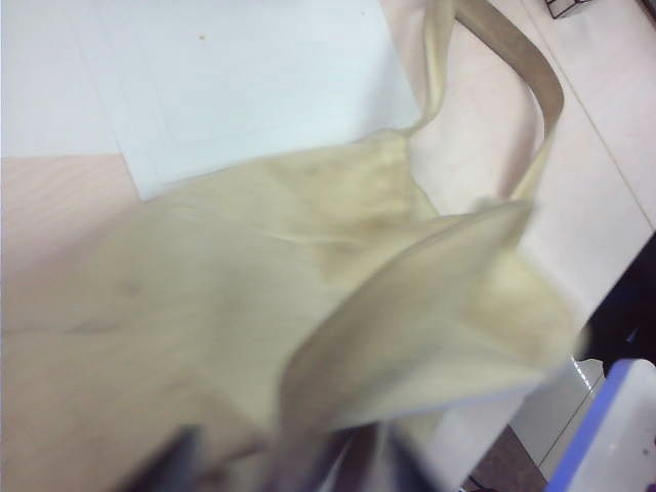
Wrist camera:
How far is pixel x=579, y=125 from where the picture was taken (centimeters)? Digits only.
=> 50.7
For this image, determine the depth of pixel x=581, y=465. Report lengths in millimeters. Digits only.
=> 426
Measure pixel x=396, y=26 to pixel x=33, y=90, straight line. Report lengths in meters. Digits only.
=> 0.288
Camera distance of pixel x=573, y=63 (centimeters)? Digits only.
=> 52.3
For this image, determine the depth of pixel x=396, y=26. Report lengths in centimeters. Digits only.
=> 41.3
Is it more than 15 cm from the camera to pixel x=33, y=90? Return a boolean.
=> true
